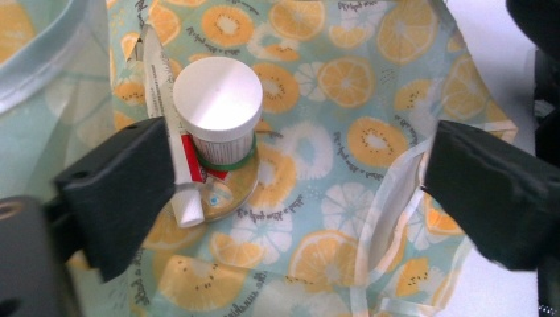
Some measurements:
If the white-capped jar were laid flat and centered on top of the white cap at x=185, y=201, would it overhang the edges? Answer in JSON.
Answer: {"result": "yes"}
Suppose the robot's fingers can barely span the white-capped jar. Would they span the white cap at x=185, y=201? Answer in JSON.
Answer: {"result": "yes"}
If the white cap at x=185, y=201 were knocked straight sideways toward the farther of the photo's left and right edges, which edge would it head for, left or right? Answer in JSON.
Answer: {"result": "right"}
